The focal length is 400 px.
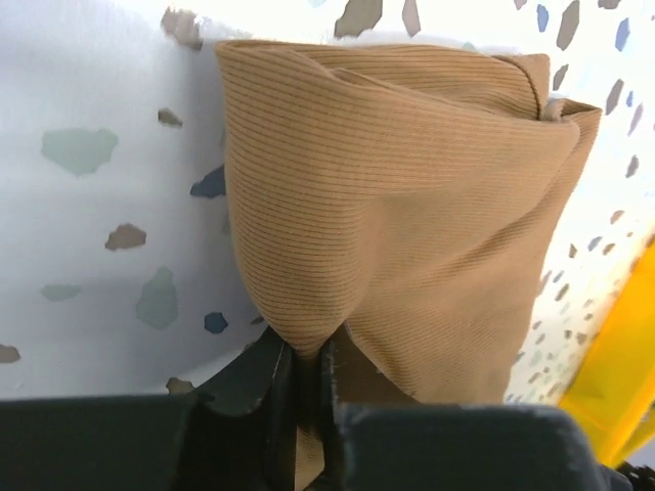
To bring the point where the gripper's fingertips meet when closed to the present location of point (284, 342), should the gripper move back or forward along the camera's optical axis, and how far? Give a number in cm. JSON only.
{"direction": "back", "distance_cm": 4.3}

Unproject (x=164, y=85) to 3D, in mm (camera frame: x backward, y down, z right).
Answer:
(-97, -40, -42)

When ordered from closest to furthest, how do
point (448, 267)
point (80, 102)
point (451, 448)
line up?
point (451, 448)
point (80, 102)
point (448, 267)

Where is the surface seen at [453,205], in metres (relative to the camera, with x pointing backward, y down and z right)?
(-0.147, -0.016, 0.044)

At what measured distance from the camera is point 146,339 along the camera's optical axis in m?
0.123

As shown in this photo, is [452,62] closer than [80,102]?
No

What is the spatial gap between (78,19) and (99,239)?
0.166 feet

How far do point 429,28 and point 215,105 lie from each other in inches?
3.04

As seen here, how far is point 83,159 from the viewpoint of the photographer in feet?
0.308

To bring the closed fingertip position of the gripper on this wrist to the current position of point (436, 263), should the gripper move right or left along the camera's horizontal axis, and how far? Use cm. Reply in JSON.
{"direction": "right", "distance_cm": 5.0}

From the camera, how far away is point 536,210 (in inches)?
7.64

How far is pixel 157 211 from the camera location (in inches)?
4.27

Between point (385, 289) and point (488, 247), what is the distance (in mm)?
63

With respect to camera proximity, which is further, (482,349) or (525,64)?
(482,349)

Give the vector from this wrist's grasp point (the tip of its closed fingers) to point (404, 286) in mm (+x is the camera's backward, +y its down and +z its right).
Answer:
(-11, -9, 36)

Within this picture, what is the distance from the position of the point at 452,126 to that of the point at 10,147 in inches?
4.32

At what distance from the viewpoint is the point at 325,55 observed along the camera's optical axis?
10.8 centimetres

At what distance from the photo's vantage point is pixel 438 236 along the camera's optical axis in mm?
153

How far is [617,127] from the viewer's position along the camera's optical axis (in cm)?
23.4

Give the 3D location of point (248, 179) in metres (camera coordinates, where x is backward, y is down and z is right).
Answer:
(-0.098, -0.017, -0.021)

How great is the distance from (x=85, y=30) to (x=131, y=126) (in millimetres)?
21

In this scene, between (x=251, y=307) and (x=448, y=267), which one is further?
(x=448, y=267)

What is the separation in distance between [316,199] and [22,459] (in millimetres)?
76

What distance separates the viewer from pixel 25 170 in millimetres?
89

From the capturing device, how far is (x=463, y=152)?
0.412ft

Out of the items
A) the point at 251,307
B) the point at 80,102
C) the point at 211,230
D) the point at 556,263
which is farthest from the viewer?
the point at 556,263

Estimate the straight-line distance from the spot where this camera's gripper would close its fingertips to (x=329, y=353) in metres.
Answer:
0.052
